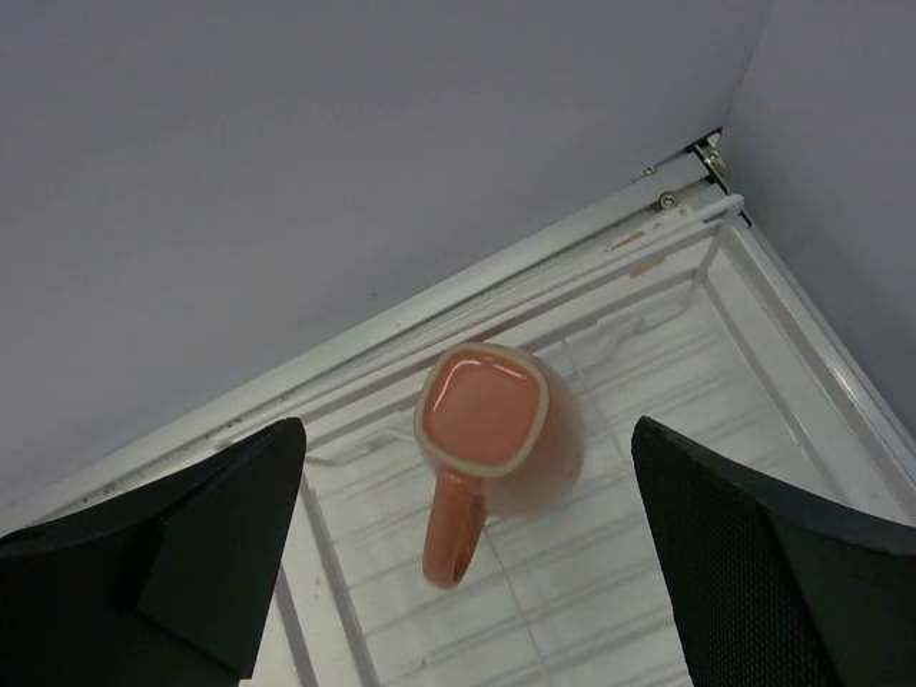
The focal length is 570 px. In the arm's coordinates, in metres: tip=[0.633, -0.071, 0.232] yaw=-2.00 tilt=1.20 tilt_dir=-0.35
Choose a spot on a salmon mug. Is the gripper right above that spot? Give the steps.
Salmon mug: at (497, 418)
Going straight down, the gripper lands at: (500, 453)
Offset right in the image ≈ 0.000 m
Offset up in the image ≈ 0.013 m
Image right, in the arm's axes = (cos(yaw), sin(yaw)) = (cos(-2.00), sin(-2.00)) = (-0.416, -0.909)
Image up, in the arm's axes = (-sin(yaw), cos(yaw)) = (0.909, -0.416)
Move = offset right × image right + offset up × image up = 0.000 × (-0.416, -0.909) + 0.013 × (0.909, -0.416) = (0.012, -0.005) m
Target = tip + move = (0.633, -0.071) + (0.012, -0.005) = (0.645, -0.076) m
Distance to move = √(0.012² + (-0.005)²) = 0.013 m
Lined up (within 0.02 m)? 0.013 < 0.02, so yes
